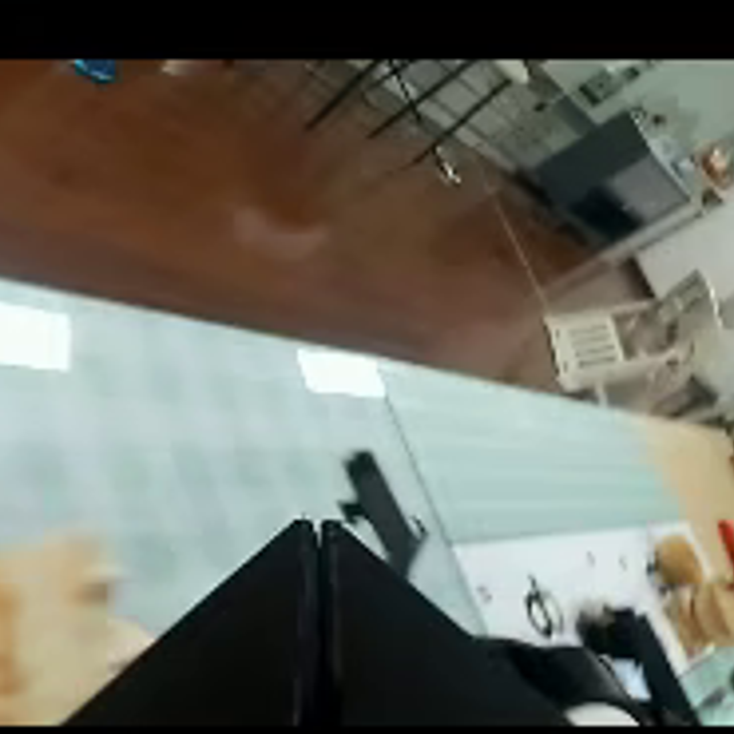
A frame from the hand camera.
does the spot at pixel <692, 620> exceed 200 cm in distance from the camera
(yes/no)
No.
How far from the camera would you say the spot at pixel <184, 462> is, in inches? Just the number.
30.1
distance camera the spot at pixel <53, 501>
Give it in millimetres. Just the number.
633
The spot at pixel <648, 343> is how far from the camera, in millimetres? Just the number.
5032
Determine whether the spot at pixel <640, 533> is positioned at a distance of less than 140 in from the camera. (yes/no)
Yes.
